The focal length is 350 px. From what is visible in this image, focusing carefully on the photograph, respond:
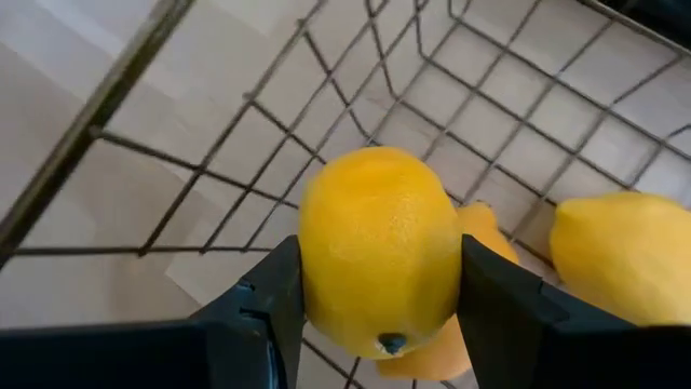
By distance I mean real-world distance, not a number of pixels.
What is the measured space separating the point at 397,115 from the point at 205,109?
4.35 inches

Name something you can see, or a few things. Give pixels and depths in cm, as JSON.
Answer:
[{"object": "lemon", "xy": [377, 249], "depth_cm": 8.3}]

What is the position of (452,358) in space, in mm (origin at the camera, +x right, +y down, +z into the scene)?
(42, 63, 134)

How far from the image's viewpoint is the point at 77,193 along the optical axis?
0.209m

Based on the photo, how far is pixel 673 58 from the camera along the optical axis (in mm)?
173

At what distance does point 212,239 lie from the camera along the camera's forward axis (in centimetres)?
19.2

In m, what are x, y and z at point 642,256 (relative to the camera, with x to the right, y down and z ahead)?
(0.112, 0.024, 0.130)

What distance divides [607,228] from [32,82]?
0.322 m

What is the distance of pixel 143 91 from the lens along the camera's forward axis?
0.688 ft

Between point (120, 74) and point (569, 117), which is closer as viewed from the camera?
point (120, 74)

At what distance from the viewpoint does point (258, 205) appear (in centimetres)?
19.5

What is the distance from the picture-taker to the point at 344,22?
0.646ft

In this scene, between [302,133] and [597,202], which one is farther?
[302,133]

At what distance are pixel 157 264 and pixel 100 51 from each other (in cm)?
13.6

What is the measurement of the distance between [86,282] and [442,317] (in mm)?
211

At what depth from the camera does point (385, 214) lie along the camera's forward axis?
0.281ft

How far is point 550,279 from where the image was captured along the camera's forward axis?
0.559 feet

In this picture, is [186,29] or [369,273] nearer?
[369,273]
